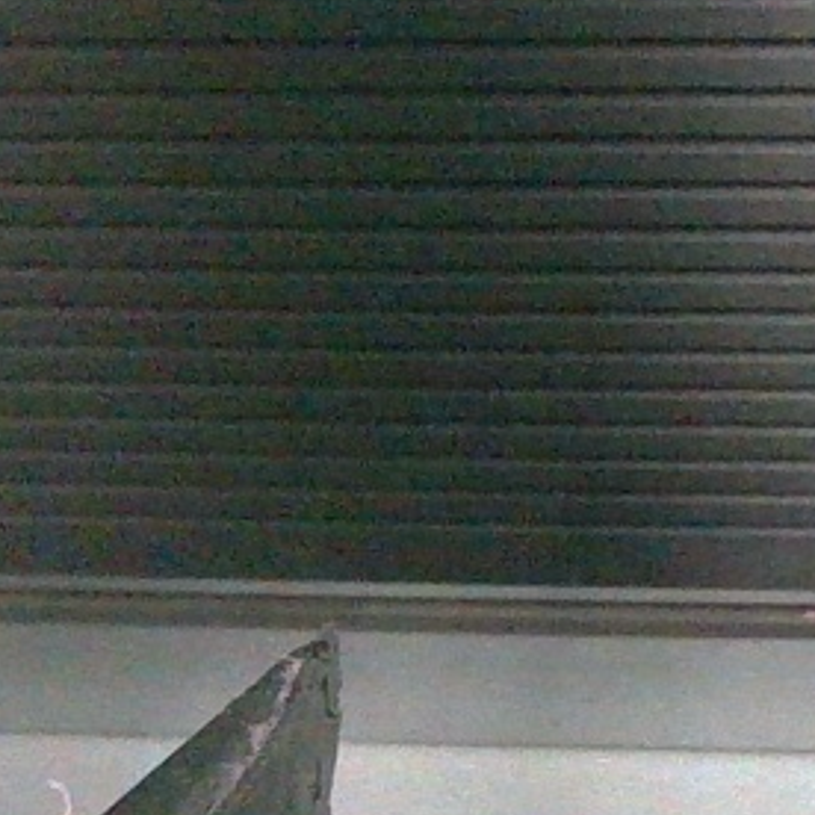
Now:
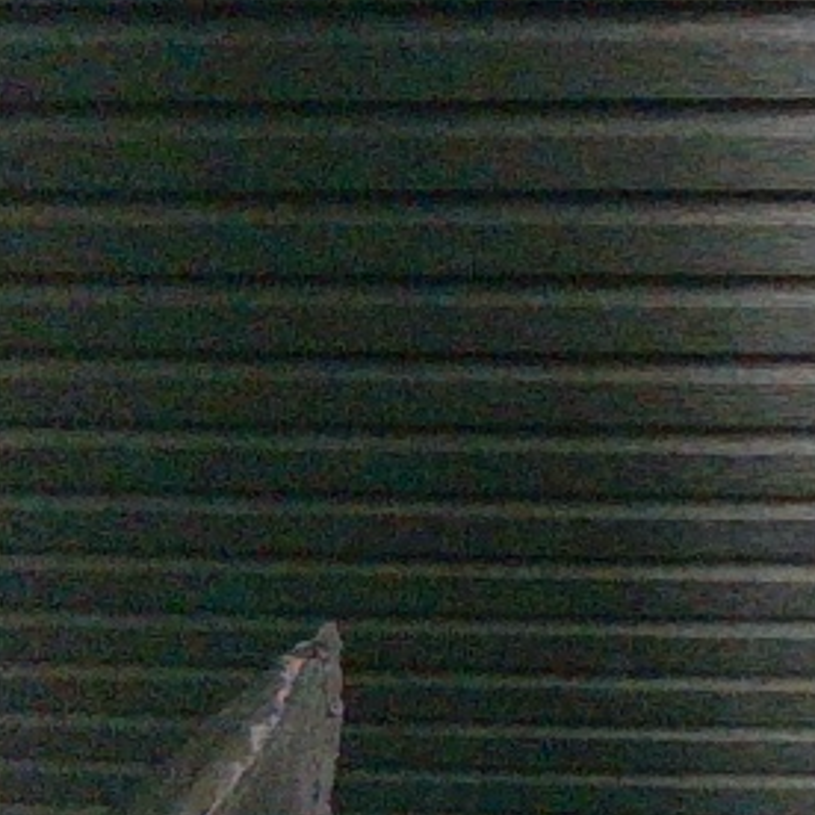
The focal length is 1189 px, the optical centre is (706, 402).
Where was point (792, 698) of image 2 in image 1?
[758, 372]
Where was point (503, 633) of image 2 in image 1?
[576, 321]
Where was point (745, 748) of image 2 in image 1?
[728, 408]
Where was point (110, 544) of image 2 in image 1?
[334, 262]
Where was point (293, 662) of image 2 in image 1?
on the gripper
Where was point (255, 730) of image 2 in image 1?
on the gripper
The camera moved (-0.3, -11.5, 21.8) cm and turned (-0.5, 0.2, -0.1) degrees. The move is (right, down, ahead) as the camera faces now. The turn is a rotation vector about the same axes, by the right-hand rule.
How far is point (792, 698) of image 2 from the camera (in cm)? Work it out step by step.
In image 1: (758, 372)
Lens distortion: small
Without the rotation = (758, 372) rotated by (0.5, -0.2, 0.1) degrees = (754, 362)
Parallax in y = 362 − 698 = -336 px
Pixels from centre = 362 − 402 = -40 px
Depth = (focal length × move down − pixels from centre × move ahead) ÷ parallax = (1189 × (-11.5) − (-40) × 21.8) ÷ (-336) = (-13673.5 − (-872)) ÷ (-336) = -12801.5 ÷ (-336) = 38.1 cm
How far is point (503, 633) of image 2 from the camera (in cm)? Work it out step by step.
In image 1: (576, 321)
Lens distortion: small
Without the rotation = (576, 321) rotated by (0.5, -0.2, 0.1) degrees = (572, 310)
Parallax in y = 310 − 633 = -323 px
Pixels from centre = 310 − 402 = -92 px
Depth = (focal length × move down − pixels from centre × move ahead) ÷ parallax = (1189 × (-11.5) − (-92) × 21.8) ÷ (-323) = (-13673.5 − (-2005.6)) ÷ (-323) = -11667.9 ÷ (-323) = 36.1 cm
